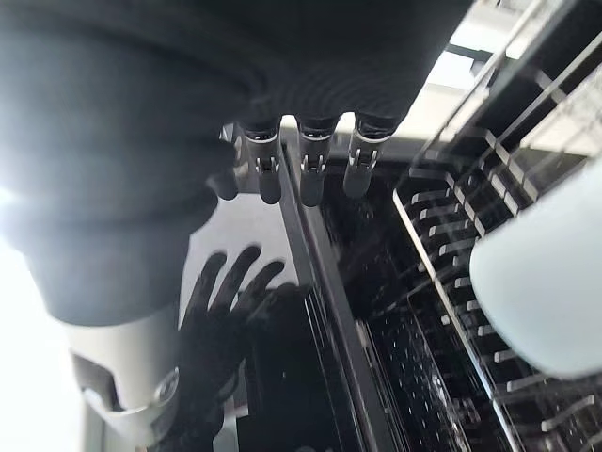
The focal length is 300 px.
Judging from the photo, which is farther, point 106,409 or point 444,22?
point 106,409

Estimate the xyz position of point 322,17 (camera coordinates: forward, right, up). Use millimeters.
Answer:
(51, 6, 38)

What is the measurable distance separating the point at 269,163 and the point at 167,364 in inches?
3.88

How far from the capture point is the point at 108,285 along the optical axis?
7.1 cm

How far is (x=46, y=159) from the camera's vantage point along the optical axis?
0.05 m

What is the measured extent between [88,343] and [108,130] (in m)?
0.06

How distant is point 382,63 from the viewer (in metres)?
0.06

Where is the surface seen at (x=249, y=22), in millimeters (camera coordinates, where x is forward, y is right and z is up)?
(47, -6, 35)

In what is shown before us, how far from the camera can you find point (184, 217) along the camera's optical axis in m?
0.07

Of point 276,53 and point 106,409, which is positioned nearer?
point 276,53

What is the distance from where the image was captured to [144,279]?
73 millimetres

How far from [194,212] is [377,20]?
51mm

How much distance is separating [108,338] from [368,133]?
108 millimetres

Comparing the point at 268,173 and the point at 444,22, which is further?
the point at 268,173

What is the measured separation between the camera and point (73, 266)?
6.3 centimetres

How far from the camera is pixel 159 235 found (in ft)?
0.21

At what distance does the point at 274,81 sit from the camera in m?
0.06

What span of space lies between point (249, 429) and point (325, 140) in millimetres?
161

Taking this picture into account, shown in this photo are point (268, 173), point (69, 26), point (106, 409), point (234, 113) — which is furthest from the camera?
point (268, 173)

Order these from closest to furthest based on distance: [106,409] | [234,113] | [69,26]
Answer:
[69,26], [234,113], [106,409]

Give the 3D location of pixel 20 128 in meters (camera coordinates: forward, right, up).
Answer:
(0.045, -0.041, 0.017)

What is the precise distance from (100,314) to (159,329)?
1.7 centimetres

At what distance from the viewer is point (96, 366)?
87 millimetres
